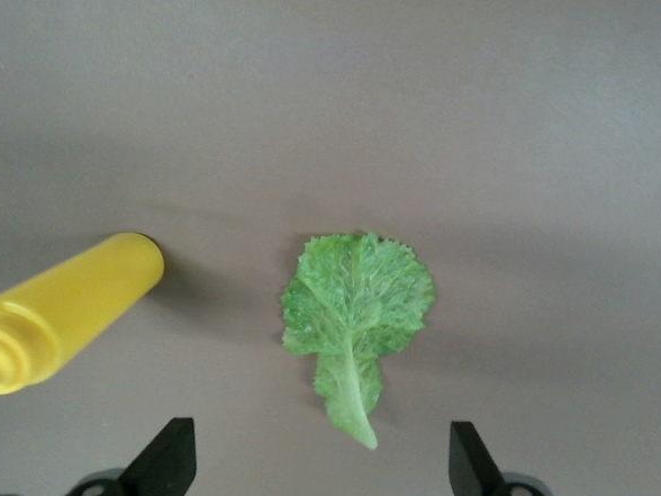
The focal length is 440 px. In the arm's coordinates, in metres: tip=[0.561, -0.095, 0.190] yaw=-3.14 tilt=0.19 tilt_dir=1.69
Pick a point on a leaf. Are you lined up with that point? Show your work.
Leaf: at (358, 297)
Spot straight below the gripper: (333, 283)
Gap right in the image ≈ 0.019 m
Gap up in the image ≈ -0.012 m
Image right, in the arm's axes = (cos(yaw), sin(yaw)) = (cos(-3.14), sin(-3.14)) = (-1.000, -0.002)
Image up, in the arm's axes = (-sin(yaw), cos(yaw)) = (0.002, -1.000)
Move = gap right × image right + gap up × image up = 0.019 × (-1.000, -0.002) + (-0.012) × (0.002, -1.000) = (-0.019, 0.012) m
New position = tip + move = (0.561, -0.095) + (-0.019, 0.012) = (0.542, -0.083) m
Distance to move = √((-0.019)² + 0.012²) = 0.022 m
Lined up (within 0.02 m)? 0.022 ≥ 0.02, so no
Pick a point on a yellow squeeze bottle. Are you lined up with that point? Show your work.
Yellow squeeze bottle: at (45, 319)
Spot straight below the gripper: (333, 283)
Gap right in the image ≈ -0.139 m
Gap up in the image ≈ 0.021 m (as if seen from straight overhead; perspective puts the point's pixel below the landing spot)
Image right, in the arm's axes = (cos(yaw), sin(yaw)) = (cos(-3.14), sin(-3.14)) = (-1.000, -0.002)
Image up, in the arm's axes = (-sin(yaw), cos(yaw)) = (0.002, -1.000)
Move = gap right × image right + gap up × image up = -0.139 × (-1.000, -0.002) + 0.021 × (0.002, -1.000) = (0.139, -0.021) m
New position = tip + move = (0.561, -0.095) + (0.139, -0.021) = (0.700, -0.116) m
Distance to move = √(0.139² + (-0.021)²) = 0.141 m
Lined up (within 0.02 m)? 0.141 ≥ 0.02, so no
